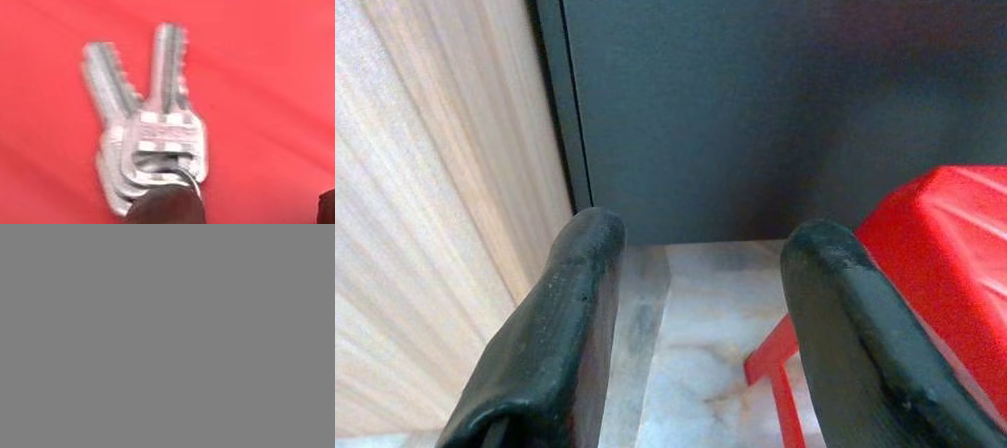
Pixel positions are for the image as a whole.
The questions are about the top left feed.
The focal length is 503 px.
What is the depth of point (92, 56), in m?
0.14
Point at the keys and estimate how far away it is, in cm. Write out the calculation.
Position in the image: (146, 136)
Endpoints: (103, 128), (192, 108)
Size in pixels = sqrt((192 - 103)^2 + (128 - 108)^2) = 91 px
Actual size: about 2.3 cm
Distance = focal length * actual size / size in pixels = 503 * 2.3 / 91 = 12.7 cm
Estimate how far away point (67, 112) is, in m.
0.13
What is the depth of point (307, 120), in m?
0.13
